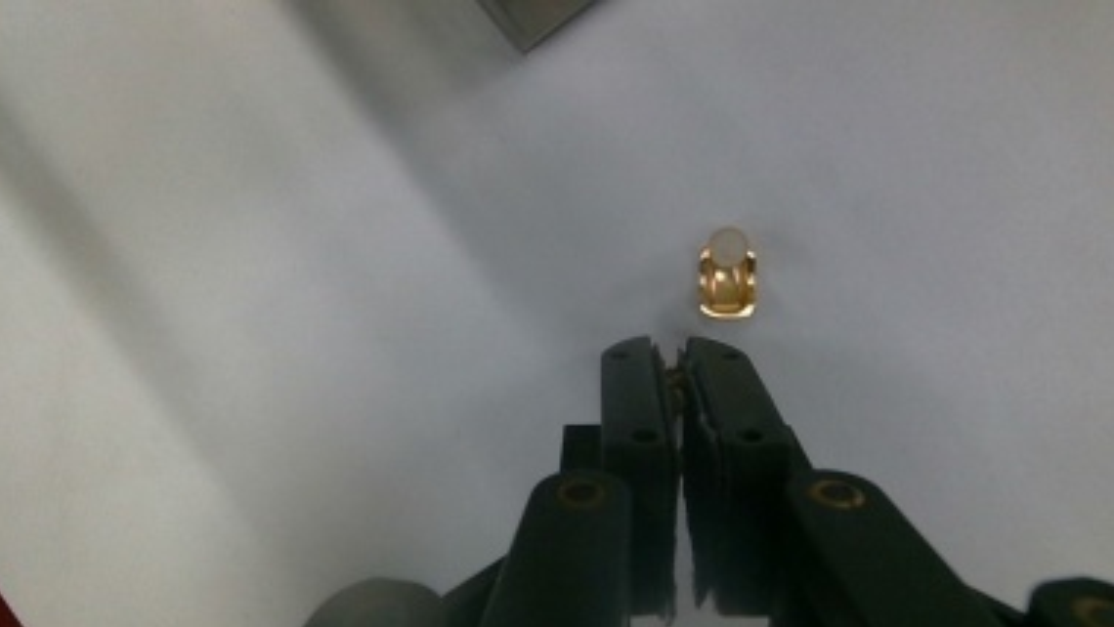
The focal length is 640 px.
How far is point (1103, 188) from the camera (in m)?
0.100
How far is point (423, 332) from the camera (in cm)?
12.0
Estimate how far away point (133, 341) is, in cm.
13.0
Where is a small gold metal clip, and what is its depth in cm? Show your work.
Position in the image: (725, 279)
Endpoints: (727, 229), (727, 317)
Apparent size = 317 − 229 = 88 px
Physical size ≈ 1.5 cm
Depth = focal length × physical size / apparent size = 640 × 1.5 / 88 = 10.9 cm
